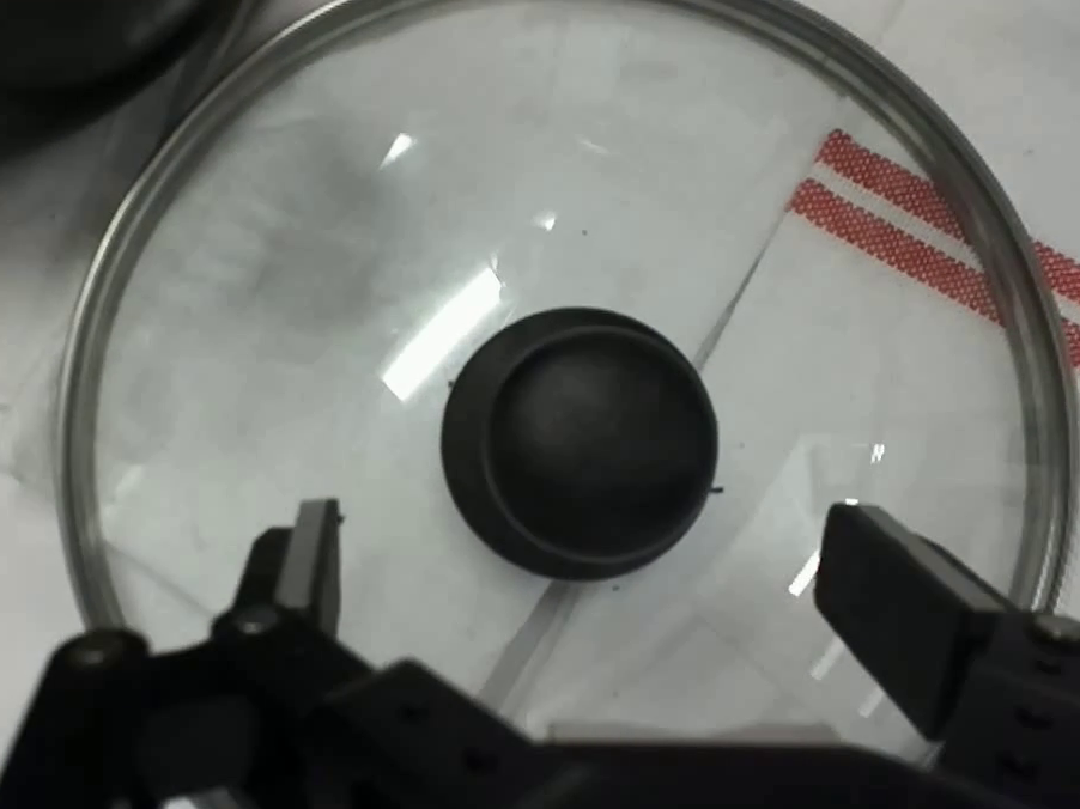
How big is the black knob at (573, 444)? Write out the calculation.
True size ≈ 6.2 cm
Opposite edges: (441, 444), (716, 444)
Size in pixels = 716 − 441 = 275 px
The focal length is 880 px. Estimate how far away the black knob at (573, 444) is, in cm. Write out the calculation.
Depth = focal length × true size ÷ size in pixels = 880 × 6.2 ÷ 275 = 19.8 cm
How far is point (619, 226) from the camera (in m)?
0.233
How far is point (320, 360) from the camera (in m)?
0.234
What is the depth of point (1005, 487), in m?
0.227
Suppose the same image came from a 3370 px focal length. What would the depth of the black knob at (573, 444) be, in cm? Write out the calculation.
Depth = focal length × true size ÷ size in pixels = 3370 × 6.2 ÷ 275 = 76.0 cm
